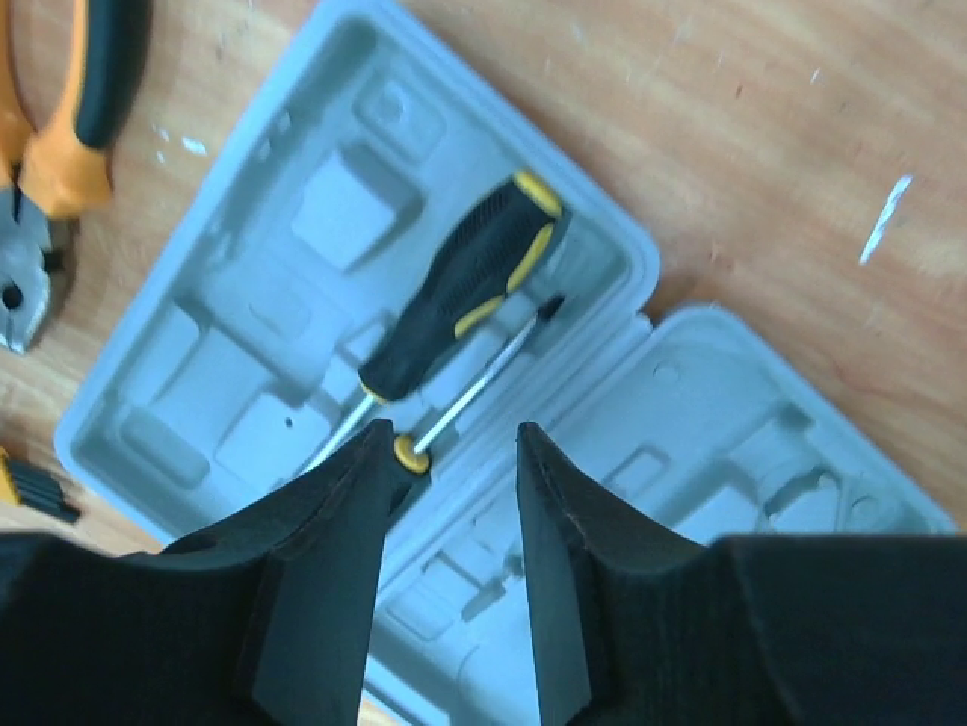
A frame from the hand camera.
Without touching the camera, which way should the thick handle at (65, 159) be moved sideways so that it's centred horizontally in the frame?
right
Pick the case at (370, 139) as your reference: is the thick handle at (65, 159) to the left or to the right in the frame?
left
one word, left or right: which side of the screwdriver handle at (494, 248) is the thick handle at (65, 159) on in the picture?
left
